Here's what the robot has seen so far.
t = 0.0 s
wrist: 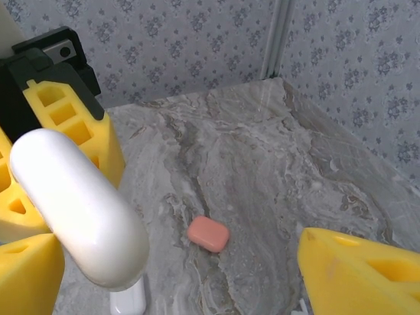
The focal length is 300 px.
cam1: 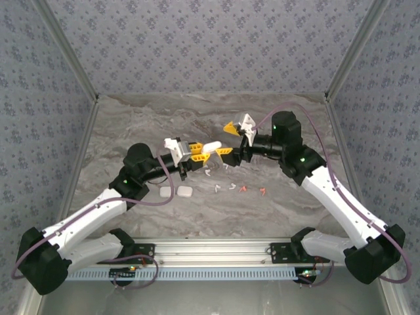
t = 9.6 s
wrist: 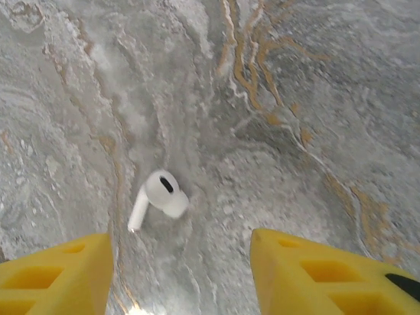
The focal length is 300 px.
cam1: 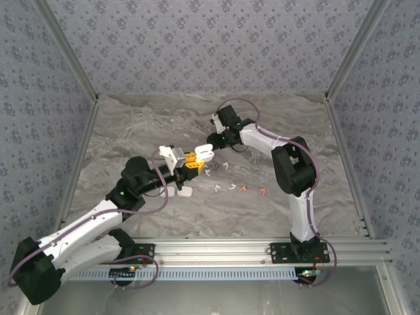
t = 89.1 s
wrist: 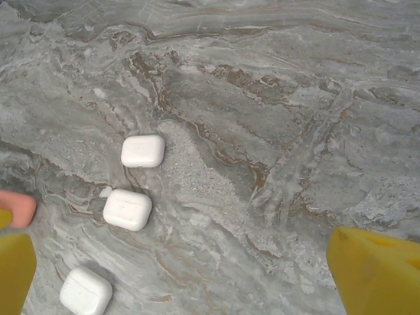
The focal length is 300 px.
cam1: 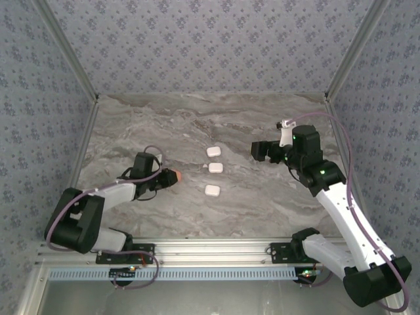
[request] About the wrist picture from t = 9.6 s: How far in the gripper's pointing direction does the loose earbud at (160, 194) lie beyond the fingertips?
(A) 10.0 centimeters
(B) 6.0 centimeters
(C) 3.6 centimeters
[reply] C
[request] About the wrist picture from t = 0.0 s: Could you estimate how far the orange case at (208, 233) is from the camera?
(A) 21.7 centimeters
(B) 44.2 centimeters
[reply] B
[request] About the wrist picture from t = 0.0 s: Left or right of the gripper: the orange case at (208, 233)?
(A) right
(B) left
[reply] A
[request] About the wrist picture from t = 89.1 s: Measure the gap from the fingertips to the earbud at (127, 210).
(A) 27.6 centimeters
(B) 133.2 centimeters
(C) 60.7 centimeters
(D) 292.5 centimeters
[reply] A
